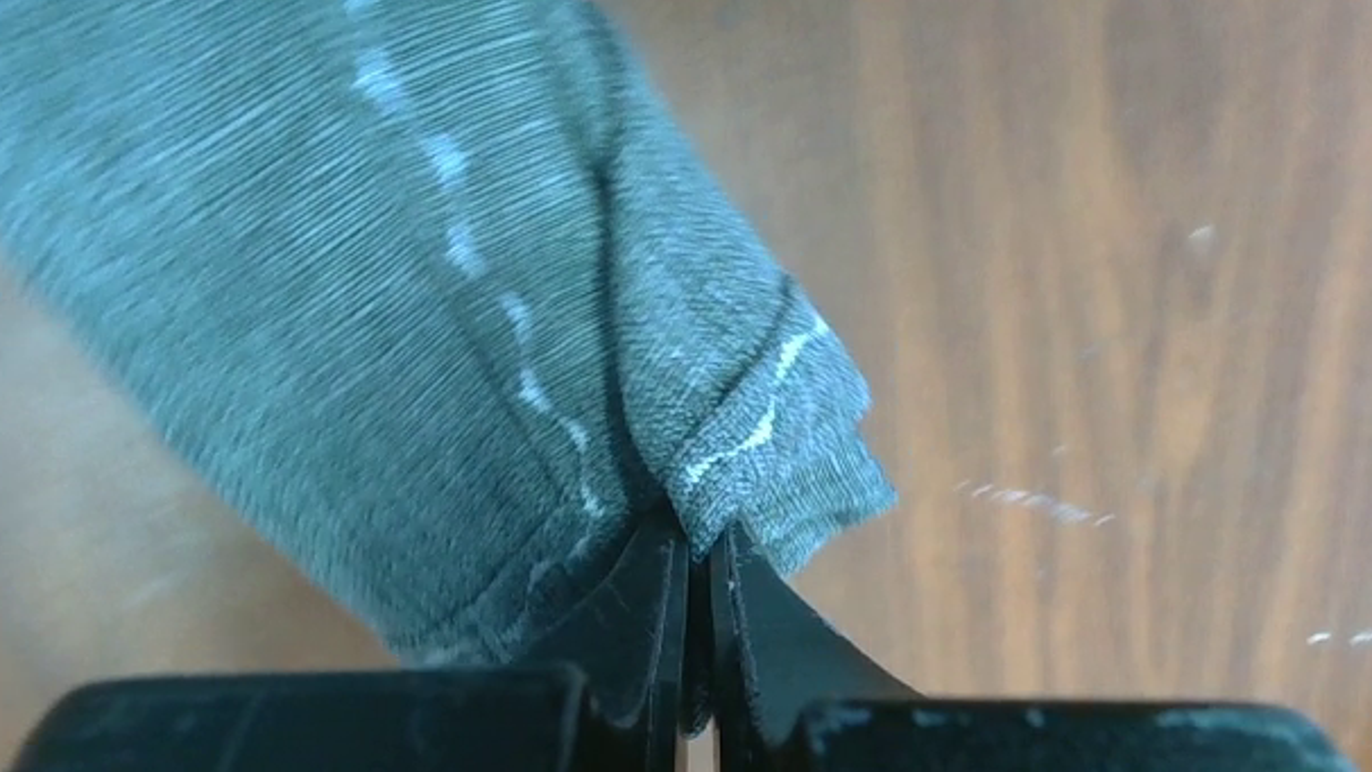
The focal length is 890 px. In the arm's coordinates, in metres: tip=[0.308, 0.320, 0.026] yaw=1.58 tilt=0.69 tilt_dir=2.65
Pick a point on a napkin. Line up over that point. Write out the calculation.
Napkin: pixel (352, 286)
Spot straight below the gripper: (672, 493)
Error right in the image ≈ -0.051 m
Error up in the image ≈ 0.042 m
Image right, in the arm's axes = (cos(yaw), sin(yaw)) = (cos(1.58), sin(1.58)) = (-0.009, 1.000)
Image up, in the arm's axes = (-sin(yaw), cos(yaw)) = (-1.000, -0.009)
Move = error right * image right + error up * image up = -0.051 * (-0.009, 1.000) + 0.042 * (-1.000, -0.009) = (-0.042, -0.051) m
Target = tip + move = (0.308, 0.320) + (-0.042, -0.051) = (0.266, 0.269) m
Distance to move = sqrt((-0.042)^2 + (-0.051)^2) = 0.066 m
Already lined up (within 0.02 m)? 0.066 >= 0.02, so no
